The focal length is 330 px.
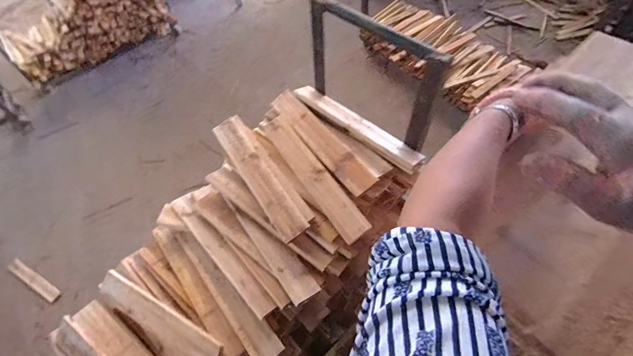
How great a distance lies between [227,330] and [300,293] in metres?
0.251

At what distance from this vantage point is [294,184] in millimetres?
1050

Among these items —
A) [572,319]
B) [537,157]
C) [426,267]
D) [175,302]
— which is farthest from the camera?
[175,302]

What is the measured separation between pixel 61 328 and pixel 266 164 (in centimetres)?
79.4

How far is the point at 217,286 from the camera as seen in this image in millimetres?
1014

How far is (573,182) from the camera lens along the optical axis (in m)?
0.246

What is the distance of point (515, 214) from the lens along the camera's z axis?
0.377 metres

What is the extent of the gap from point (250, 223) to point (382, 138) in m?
0.507

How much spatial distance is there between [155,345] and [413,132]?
1038mm

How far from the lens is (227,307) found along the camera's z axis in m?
0.977

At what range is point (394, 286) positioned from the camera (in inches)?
8.99

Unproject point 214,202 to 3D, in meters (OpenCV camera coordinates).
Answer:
(-0.342, 0.084, 1.108)

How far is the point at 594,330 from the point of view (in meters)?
0.325

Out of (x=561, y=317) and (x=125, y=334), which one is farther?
(x=125, y=334)

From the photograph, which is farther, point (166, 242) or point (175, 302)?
point (166, 242)

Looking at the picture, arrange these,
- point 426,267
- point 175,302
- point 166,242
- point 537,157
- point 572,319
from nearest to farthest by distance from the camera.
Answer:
point 426,267, point 537,157, point 572,319, point 175,302, point 166,242

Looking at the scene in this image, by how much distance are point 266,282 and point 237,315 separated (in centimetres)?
12.5

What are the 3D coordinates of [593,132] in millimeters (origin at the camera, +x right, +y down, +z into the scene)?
(204, -33, 242)

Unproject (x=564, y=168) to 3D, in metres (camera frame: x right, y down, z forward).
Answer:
(0.185, -0.007, 0.246)

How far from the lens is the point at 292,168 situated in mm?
1079

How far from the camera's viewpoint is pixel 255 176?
1069mm

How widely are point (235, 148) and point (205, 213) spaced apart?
240 mm

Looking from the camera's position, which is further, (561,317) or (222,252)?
(222,252)
